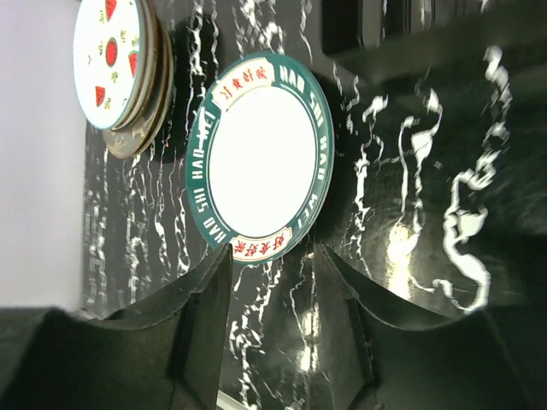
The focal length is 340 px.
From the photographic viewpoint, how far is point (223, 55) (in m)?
0.384

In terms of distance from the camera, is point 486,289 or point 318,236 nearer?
point 486,289

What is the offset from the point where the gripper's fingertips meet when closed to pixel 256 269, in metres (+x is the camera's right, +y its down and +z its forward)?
(-0.019, 0.042, 0.191)

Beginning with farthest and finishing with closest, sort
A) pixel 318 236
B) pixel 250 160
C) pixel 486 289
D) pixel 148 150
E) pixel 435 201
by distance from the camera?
pixel 148 150 > pixel 250 160 > pixel 318 236 > pixel 435 201 > pixel 486 289

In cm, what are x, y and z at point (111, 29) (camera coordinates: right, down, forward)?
(-23.2, -25.1, 46.3)

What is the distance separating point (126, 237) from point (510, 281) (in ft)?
1.701

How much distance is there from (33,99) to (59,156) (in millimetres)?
124

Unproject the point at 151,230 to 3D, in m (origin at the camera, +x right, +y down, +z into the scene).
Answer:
(-0.183, 0.032, 0.489)

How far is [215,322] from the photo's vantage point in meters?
0.109

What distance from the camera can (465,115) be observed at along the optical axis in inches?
8.41

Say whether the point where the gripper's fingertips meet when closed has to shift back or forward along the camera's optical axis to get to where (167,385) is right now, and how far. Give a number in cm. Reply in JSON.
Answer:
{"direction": "back", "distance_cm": 8.5}

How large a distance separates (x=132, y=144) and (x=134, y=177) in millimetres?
68

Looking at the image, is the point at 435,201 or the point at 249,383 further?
the point at 249,383

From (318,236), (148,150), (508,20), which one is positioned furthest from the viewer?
(148,150)

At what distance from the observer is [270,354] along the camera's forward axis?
12.77 inches

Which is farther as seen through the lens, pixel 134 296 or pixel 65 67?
pixel 65 67

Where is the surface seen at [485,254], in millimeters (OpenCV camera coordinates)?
(129, 28, 204)

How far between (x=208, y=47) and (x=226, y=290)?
36.3 centimetres

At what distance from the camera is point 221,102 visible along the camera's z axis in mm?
359

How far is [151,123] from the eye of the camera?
431 mm

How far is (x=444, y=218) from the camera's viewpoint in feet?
0.725

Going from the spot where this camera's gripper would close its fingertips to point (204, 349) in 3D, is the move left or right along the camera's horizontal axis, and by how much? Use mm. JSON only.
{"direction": "left", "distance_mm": 19}

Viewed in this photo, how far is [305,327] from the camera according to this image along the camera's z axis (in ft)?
0.974

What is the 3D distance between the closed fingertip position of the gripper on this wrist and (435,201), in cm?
13.5

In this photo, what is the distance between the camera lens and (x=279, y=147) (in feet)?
1.023

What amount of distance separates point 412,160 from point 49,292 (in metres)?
0.796

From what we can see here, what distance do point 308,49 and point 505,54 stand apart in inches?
6.22
